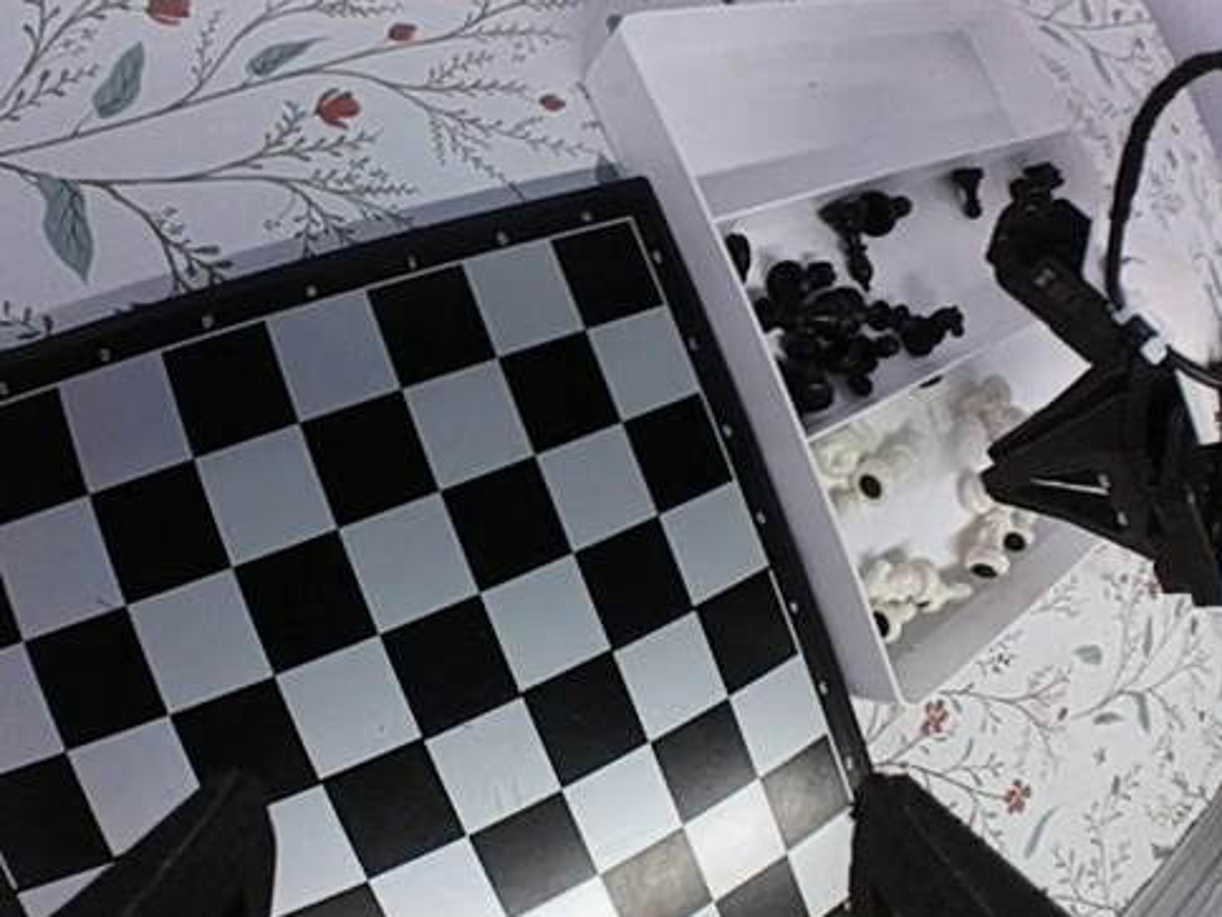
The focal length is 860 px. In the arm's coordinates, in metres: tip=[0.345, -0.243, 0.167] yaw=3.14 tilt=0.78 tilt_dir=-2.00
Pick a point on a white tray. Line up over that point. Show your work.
White tray: pixel (758, 112)
Going straight down, the gripper lands at: (364, 699)
Gap right in the image ≈ 0.152 m
Gap up in the image ≈ 0.223 m
Image right, in the arm's axes = (cos(yaw), sin(yaw)) = (cos(3.14), sin(3.14)) = (-1.000, 0.002)
Image up, in the arm's axes = (-sin(yaw), cos(yaw)) = (-0.002, -1.000)
Move = gap right × image right + gap up × image up = 0.152 × (-1.000, 0.002) + 0.223 × (-0.002, -1.000) = (-0.152, -0.223) m
New position = tip + move = (0.345, -0.243) + (-0.152, -0.223) = (0.193, -0.466) m
Distance to move = √((-0.152)² + (-0.223)²) = 0.270 m
Already lined up (within 0.02 m)? 0.270 ≥ 0.02, so no
